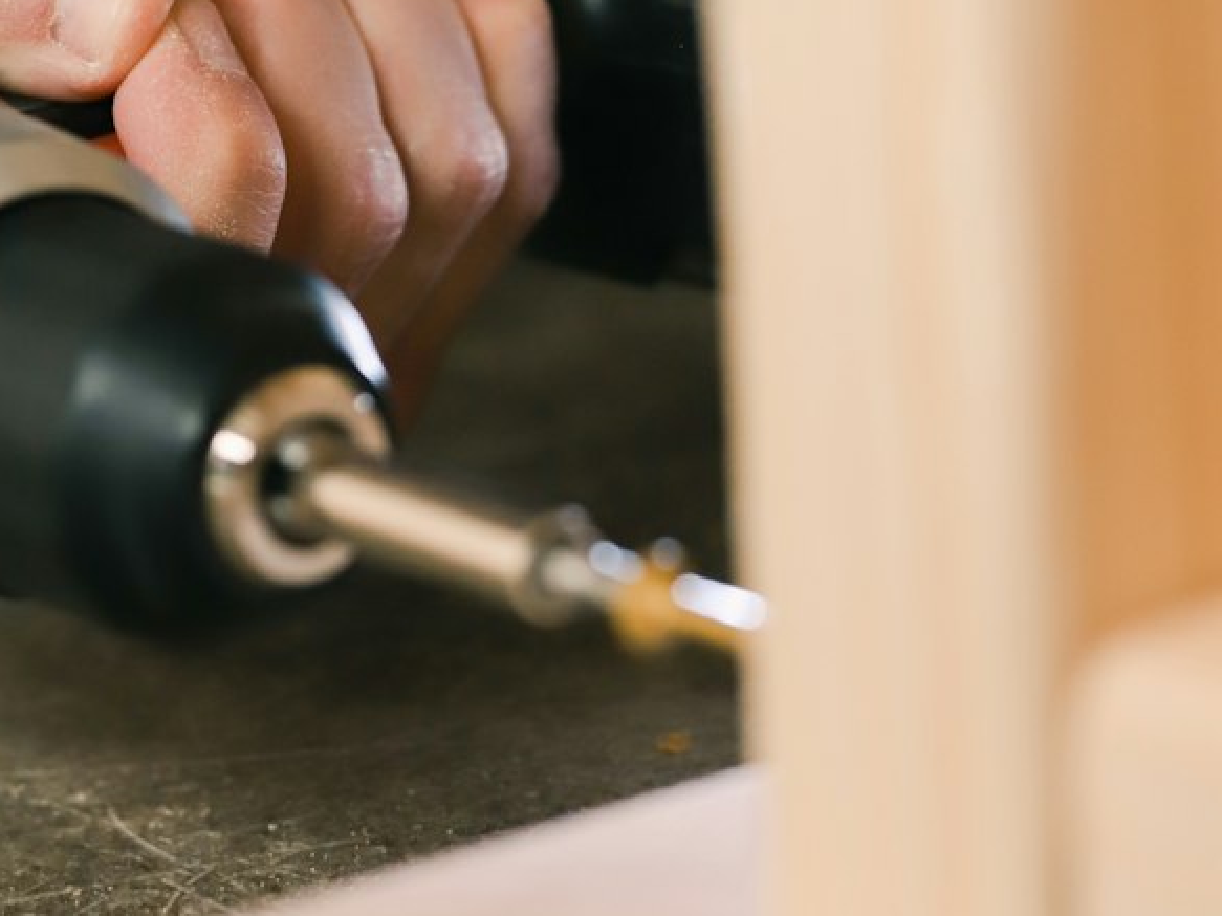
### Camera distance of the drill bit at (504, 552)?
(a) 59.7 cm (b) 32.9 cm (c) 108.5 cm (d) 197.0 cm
a

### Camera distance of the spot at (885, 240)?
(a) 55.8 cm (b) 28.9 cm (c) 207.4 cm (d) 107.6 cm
a

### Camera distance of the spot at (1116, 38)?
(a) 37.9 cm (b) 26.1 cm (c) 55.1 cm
c

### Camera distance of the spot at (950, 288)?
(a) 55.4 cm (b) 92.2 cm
a

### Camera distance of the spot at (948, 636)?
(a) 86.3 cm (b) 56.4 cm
b

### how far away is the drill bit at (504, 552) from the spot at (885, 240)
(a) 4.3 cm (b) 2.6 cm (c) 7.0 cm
c

